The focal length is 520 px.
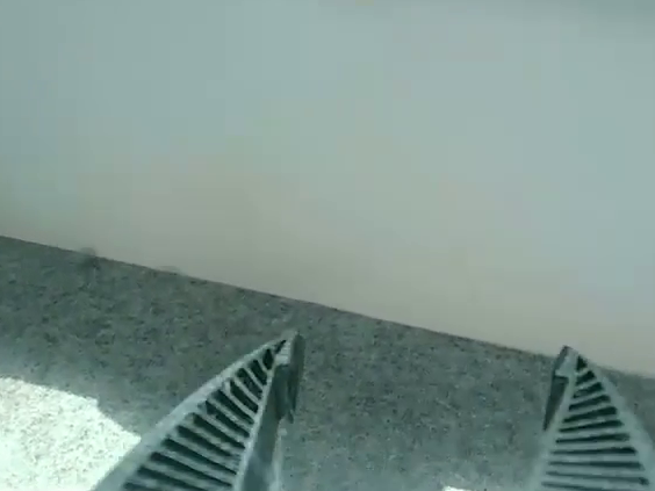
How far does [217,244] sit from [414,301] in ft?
0.447

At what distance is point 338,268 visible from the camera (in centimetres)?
34.2

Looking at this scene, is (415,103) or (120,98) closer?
(415,103)

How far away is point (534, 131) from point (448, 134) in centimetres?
4.3

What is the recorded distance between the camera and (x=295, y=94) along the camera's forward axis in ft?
0.920

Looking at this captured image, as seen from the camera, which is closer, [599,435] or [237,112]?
[599,435]

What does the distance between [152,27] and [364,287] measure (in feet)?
0.637

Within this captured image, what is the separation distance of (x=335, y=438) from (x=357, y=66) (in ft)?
0.639

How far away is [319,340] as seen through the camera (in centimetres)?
33.6

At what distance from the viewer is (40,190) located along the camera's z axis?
0.364 metres

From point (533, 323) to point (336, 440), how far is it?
147 mm

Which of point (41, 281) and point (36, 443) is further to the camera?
point (41, 281)

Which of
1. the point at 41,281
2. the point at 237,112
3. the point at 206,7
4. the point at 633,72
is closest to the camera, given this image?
the point at 633,72

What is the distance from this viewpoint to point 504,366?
13.03 inches

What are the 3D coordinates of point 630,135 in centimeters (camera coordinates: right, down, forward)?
(14.7, -5.4, 25.0)

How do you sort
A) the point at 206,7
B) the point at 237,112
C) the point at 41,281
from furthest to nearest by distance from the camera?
the point at 41,281, the point at 237,112, the point at 206,7

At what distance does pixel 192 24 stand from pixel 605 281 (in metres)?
0.269

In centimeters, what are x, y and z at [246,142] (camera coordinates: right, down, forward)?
(-4.6, -6.0, 30.5)

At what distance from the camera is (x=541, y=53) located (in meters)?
0.239

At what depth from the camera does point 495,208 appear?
29.1 cm

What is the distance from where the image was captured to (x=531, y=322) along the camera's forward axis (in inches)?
12.99

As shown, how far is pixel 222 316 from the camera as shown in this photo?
0.347 m

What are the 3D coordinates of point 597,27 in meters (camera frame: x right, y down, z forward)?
(0.119, -0.097, 0.228)
